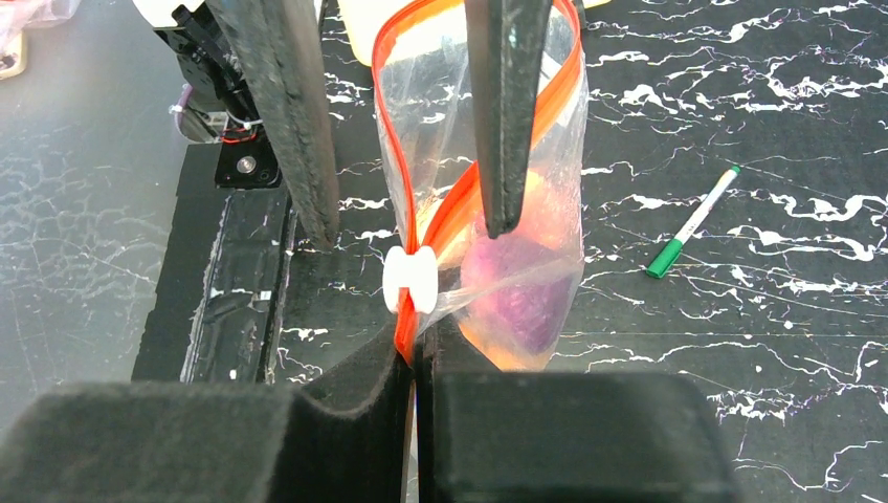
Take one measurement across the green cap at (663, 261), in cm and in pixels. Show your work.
True span ≈ 4.1 cm
Edges: (651, 276), (680, 242)
Span in pixels = √((680 - 651)² + (276 - 242)²) = 45 px
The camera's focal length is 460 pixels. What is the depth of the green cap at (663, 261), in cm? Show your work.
Depth = focal length × true span / span in pixels = 460 × 4.1 / 45 = 41.9 cm
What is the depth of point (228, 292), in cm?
43.2
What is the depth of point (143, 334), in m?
0.422
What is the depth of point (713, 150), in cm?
44.3
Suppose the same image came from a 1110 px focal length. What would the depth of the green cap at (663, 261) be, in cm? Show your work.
Depth = focal length × true span / span in pixels = 1110 × 4.1 / 45 = 101.1 cm
